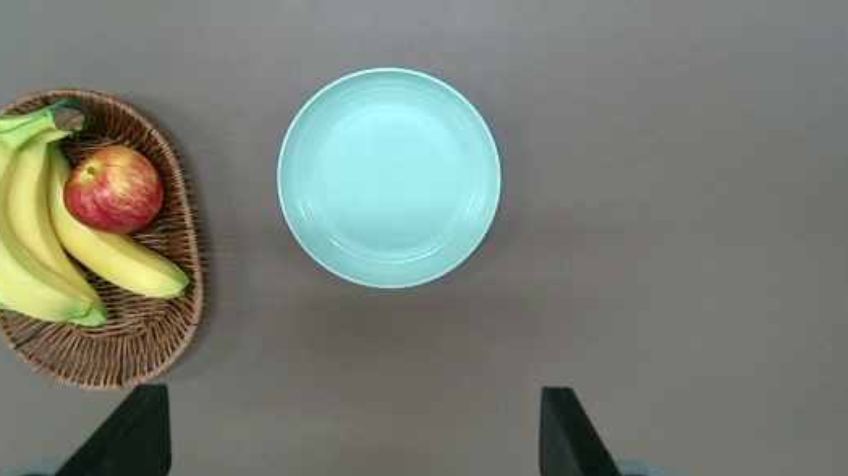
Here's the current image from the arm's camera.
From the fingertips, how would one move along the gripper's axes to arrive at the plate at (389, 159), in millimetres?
3 right; 29 up; 412 forward
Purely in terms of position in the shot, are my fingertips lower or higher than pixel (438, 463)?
higher
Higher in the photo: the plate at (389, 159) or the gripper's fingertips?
the plate at (389, 159)
